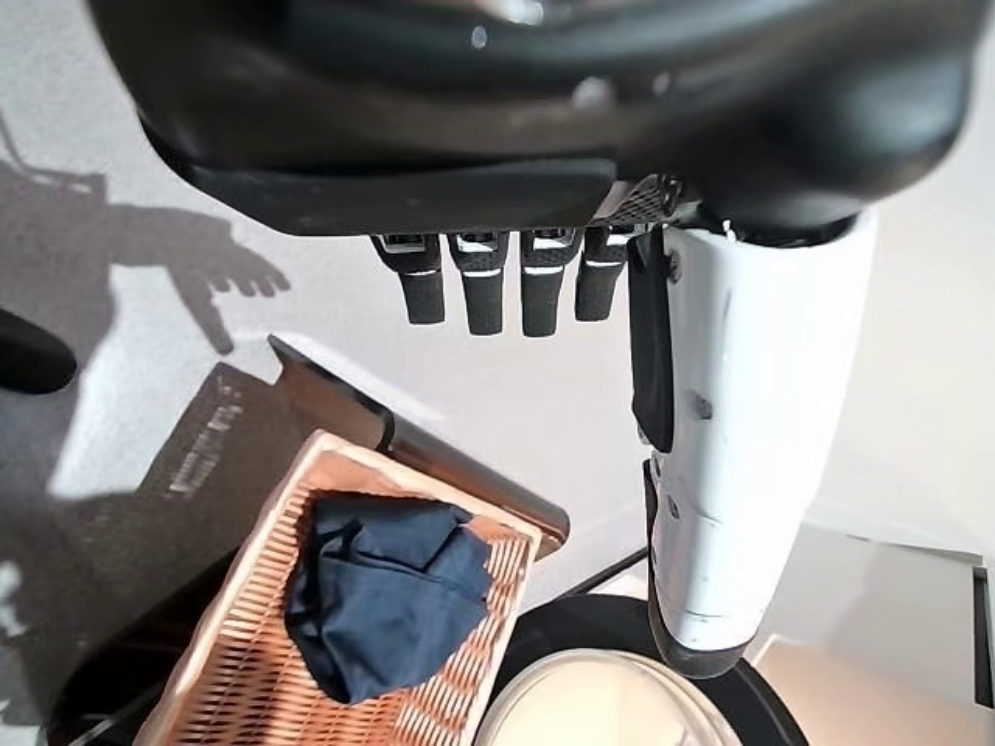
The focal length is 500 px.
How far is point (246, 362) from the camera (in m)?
0.530
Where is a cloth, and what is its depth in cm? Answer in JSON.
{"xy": [389, 583], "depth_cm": 31.7}
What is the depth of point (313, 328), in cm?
57.6
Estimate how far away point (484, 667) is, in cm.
39.3
